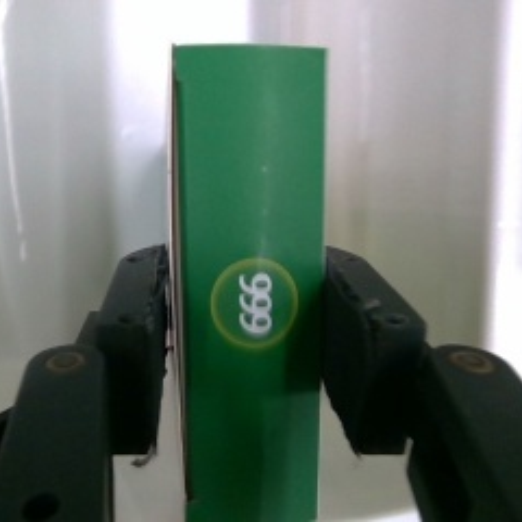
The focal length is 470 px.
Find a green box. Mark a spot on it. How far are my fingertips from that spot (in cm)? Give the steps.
Where the fingertips would meet: at (238, 288), depth ~ 11.2 cm
Green box: at (249, 88), depth ~ 8.3 cm
Ahead = object depth - fingertip depth = 8.3 - 11.2 = -2.9 cm
Right of the fingertips ~ 0.0 cm
Down from the fingertips ~ -3.7 cm
Total distance = sqrt(ahead**2 + right**2 + down**2) = sqrt((-2.9)**2 + 0.0**2 + (-3.7)**2) = 4.7 cm
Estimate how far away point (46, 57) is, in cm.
20.8
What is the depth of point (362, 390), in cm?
7.7
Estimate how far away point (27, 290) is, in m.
0.221
